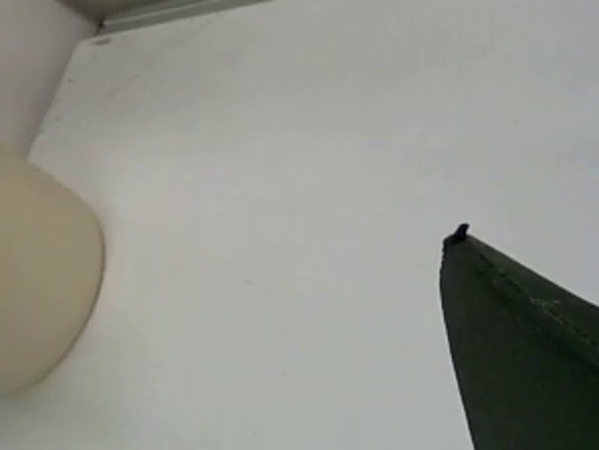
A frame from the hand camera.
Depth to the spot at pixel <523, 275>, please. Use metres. approximately 0.123 m
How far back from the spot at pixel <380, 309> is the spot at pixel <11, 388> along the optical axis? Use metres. approximately 0.159 m
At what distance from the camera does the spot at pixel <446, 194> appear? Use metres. approximately 0.529 m
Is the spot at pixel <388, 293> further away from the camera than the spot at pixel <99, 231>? no
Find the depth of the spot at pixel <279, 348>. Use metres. approximately 0.558 m
